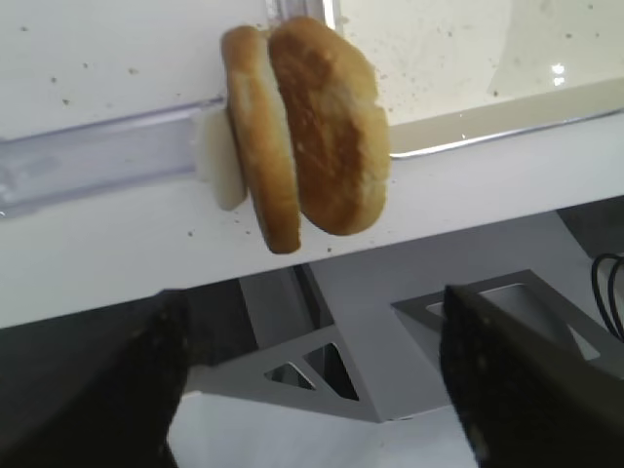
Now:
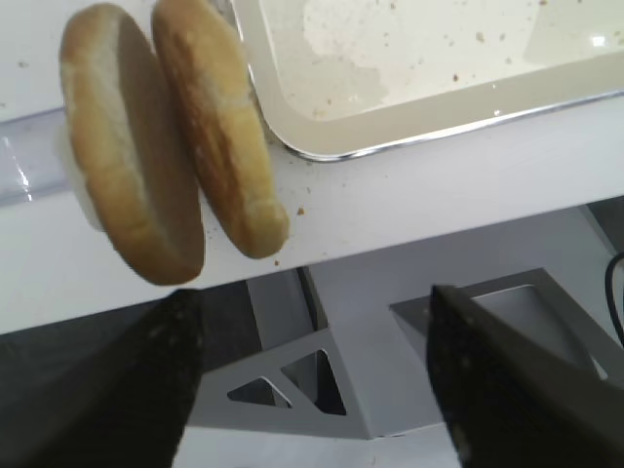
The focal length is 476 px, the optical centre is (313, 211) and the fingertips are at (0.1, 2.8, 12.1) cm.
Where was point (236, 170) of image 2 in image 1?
[362, 156]
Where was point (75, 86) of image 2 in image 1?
[250, 89]
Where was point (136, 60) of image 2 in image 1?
[276, 71]
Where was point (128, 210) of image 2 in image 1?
[284, 184]
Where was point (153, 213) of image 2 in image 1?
[296, 189]
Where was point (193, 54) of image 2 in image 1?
[332, 67]
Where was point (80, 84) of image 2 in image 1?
[254, 88]
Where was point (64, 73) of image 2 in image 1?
[237, 79]
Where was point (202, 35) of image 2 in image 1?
[339, 54]
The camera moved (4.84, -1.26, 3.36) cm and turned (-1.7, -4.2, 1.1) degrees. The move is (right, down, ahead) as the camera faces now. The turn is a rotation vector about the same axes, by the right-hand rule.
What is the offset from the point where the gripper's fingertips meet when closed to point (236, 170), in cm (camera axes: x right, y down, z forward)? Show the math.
Match in image 1: (362, 156)
Lens distortion: small
With the camera's turn undone = (362, 156) rotated by (1.7, 4.2, -1.1) degrees = (397, 140)
Shift in x = 397 - 236 = 161 px
Pixels from centre = 397 - 313 = 84 px
Depth = (focal length × move right - pixels from centre × move ahead) / shift = (476 × 4.84 - 84 × 3.36) / 161 = (2303.84 - 282.24) / 161 = 2021.6 / 161 = 12.6 cm
Right of the camera = (x - centre x) × depth / focal length = (236 - 313) × 12.6 / 476 = -2.0 cm
Down from the camera = (y - centre y) × depth / focal length = (170 - 211) × 12.6 / 476 = -1.1 cm
From the fingertips = (right, down, depth) - fingertips = (-2.0, -1.1, 12.6) - (0.1, 2.8, 12.1) = (-2.1, -3.9, 0.5) cm
Is that point where the fingertips would close? no
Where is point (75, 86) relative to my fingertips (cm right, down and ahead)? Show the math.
Match in image 1: (250, 89)
Lens distortion: small
With the camera's turn undone = (250, 89) rotated by (1.7, 4.2, -1.1) degrees = (282, 76)
Shift in x = 282 - 75 = 207 px
Pixels from centre = 282 - 313 = -31 px
Depth = (focal length × move right - pixels from centre × move ahead) / shift = (476 × 4.84 - (-31) × 3.36) / 207 = (2303.84 - (-104.16)) / 207 = 2408 / 207 = 11.6 cm
Right of the camera = (x - centre x) × depth / focal length = (75 - 313) × 11.6 / 476 = -5.8 cm
Down from the camera = (y - centre y) × depth / focal length = (86 - 211) × 11.6 / 476 = -3.0 cm
From the fingertips = (right, down, depth) - fingertips = (-5.8, -3.0, 11.6) - (0.1, 2.8, 12.1) = (-5.9, -5.8, -0.5) cm
Is that point where the fingertips would close? no
